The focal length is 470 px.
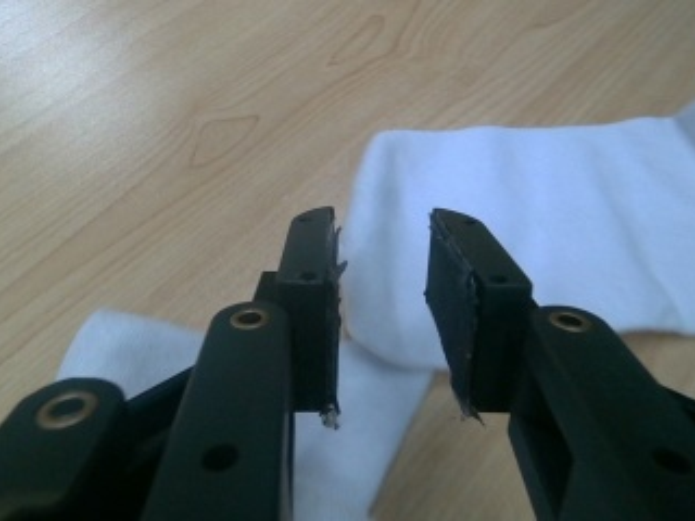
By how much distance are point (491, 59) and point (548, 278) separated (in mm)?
97

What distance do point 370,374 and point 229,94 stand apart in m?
0.115

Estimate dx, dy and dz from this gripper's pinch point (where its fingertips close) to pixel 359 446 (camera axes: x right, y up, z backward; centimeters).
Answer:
(-0.8, -4.7, -1.4)

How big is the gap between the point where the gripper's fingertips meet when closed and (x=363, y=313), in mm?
33

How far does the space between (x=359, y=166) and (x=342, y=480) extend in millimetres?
100

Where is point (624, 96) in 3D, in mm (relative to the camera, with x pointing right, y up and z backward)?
(109, 65, -184)

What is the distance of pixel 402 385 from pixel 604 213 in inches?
3.65

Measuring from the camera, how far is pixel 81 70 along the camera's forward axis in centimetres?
17.8

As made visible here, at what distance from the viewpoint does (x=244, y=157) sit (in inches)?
6.46

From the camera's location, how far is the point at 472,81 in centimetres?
18.4

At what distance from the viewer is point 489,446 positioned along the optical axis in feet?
0.415

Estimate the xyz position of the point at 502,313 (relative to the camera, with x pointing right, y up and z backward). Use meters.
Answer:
(0.026, -0.009, -0.079)

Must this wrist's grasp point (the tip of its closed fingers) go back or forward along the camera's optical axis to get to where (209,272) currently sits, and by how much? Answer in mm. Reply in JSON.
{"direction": "forward", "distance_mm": 34}

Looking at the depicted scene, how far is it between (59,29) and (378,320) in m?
0.171

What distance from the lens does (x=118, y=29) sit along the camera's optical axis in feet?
0.618

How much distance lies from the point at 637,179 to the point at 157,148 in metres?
0.170

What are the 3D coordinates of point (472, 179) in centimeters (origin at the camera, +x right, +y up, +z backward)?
(4.3, 2.8, -16.4)

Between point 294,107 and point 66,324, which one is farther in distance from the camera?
point 294,107

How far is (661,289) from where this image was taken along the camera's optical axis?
14.8cm

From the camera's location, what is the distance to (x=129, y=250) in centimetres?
14.7

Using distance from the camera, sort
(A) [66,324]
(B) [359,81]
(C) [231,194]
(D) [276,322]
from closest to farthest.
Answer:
(D) [276,322] → (A) [66,324] → (C) [231,194] → (B) [359,81]

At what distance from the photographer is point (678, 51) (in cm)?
19.7

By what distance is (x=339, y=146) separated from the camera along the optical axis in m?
0.168

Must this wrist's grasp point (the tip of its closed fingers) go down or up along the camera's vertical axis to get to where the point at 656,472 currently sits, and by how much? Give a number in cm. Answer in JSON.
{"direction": "down", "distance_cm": 2.0}

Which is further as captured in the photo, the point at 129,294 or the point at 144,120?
the point at 144,120

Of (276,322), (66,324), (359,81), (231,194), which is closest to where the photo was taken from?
(276,322)

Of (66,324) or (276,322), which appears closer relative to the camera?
(276,322)
